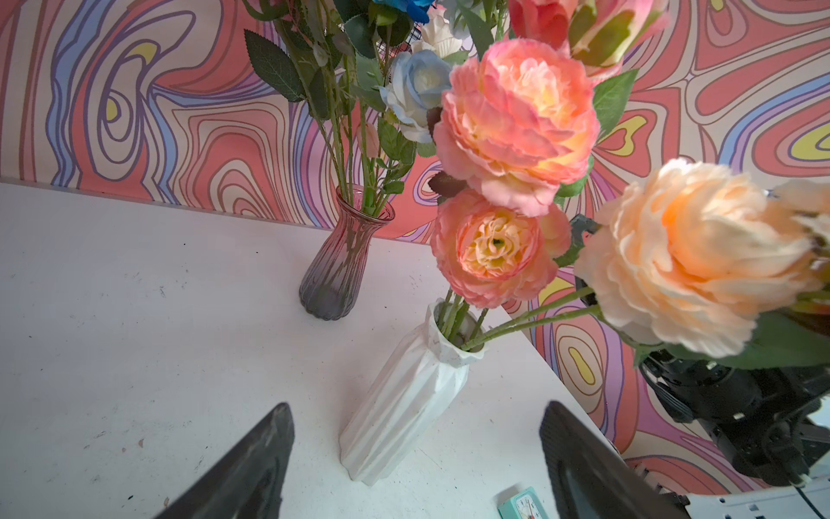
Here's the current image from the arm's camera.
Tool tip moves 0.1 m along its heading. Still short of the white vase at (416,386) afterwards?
Yes
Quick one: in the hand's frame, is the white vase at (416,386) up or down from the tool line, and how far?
0.146 m down
